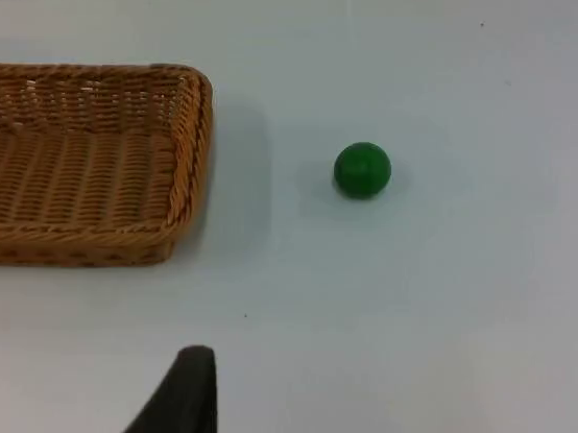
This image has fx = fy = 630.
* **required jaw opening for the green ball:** 4.3 cm.
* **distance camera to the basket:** 52.6 cm.
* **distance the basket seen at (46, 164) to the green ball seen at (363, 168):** 25.7 cm.
